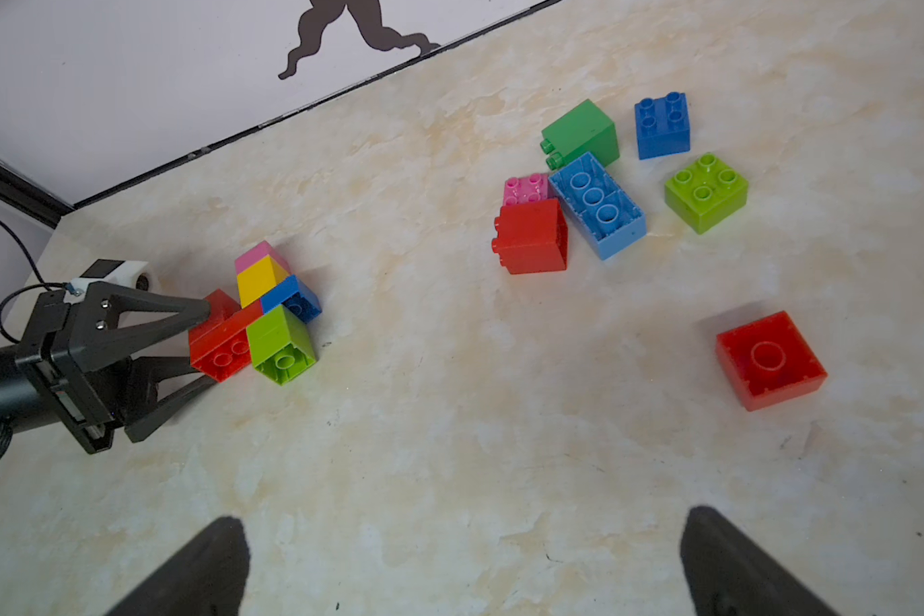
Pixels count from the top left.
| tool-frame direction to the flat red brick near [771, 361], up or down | down |
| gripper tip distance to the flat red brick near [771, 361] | 18cm |
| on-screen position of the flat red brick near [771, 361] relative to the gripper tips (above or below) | above |
